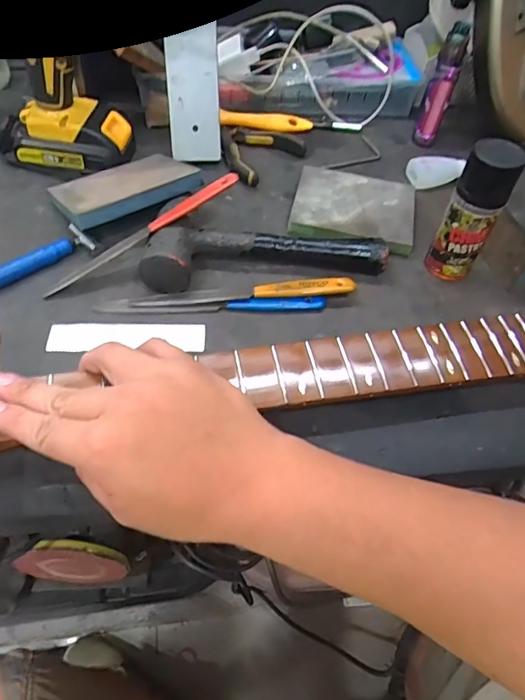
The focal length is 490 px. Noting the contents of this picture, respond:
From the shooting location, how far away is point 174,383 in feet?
0.949

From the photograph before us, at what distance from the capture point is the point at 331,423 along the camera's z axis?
13.74 inches

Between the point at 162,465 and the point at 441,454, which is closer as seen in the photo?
the point at 162,465

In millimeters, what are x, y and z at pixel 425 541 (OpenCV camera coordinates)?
(84, 99, 250)

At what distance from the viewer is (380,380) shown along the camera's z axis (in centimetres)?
34.3

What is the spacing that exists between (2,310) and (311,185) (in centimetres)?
31.0

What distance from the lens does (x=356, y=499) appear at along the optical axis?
262 millimetres

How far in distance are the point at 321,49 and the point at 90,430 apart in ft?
1.863

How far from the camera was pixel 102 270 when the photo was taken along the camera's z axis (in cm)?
41.3

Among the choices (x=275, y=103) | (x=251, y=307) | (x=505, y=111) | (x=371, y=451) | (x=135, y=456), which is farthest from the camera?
(x=275, y=103)

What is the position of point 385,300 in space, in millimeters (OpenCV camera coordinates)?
(108, -44, 427)

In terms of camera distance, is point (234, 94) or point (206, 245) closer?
point (206, 245)

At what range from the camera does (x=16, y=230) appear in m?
0.444

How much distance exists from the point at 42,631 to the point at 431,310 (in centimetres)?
89.6

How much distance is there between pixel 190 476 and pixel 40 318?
208 mm

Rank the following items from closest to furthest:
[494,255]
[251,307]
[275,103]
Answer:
[251,307], [494,255], [275,103]

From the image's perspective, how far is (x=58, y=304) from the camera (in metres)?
0.395

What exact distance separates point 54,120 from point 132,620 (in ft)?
2.804

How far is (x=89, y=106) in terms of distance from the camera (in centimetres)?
48.7

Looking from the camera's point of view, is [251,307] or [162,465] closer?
[162,465]

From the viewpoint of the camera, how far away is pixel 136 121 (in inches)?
22.08

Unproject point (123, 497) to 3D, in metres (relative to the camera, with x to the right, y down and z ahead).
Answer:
(-0.074, 0.079, 0.259)

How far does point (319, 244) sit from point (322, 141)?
21.6cm
